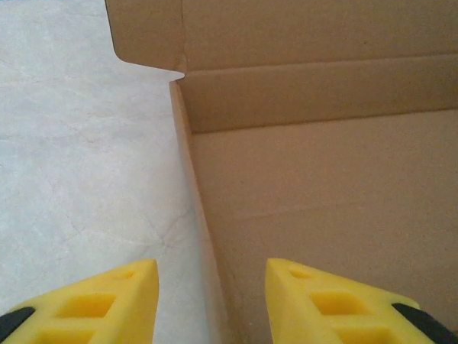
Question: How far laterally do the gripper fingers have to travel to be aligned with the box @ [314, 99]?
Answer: Right 80mm

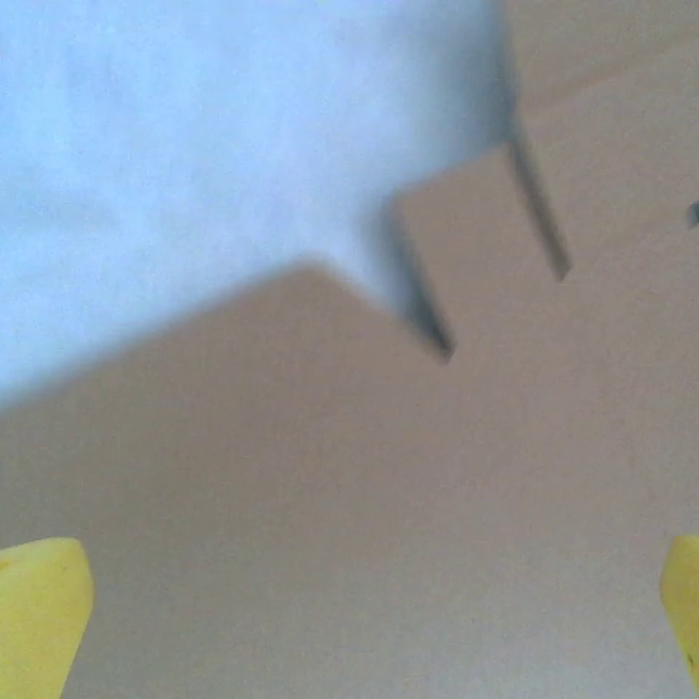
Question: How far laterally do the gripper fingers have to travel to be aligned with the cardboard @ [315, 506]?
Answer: Left 19mm

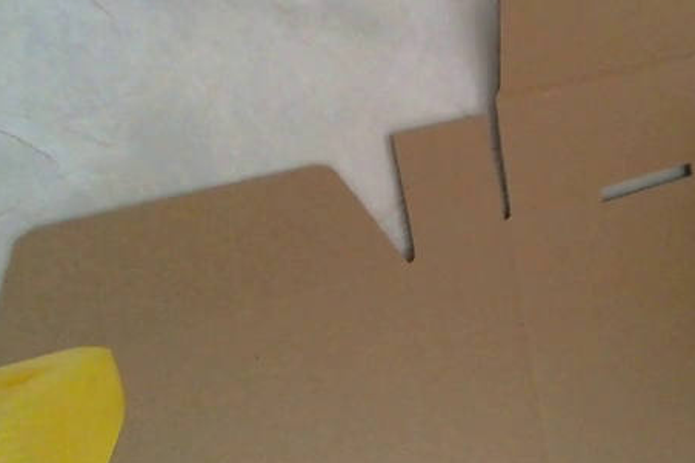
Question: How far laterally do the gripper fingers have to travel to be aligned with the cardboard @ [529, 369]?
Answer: Right 52mm

